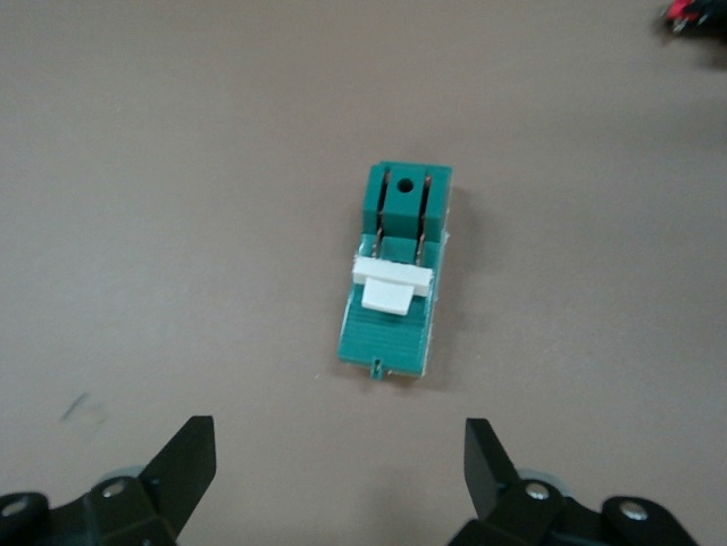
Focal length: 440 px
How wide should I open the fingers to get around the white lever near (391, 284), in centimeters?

2.4 centimeters

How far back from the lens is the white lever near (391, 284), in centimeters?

21.3 centimeters

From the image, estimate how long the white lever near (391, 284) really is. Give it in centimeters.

3.7 centimeters

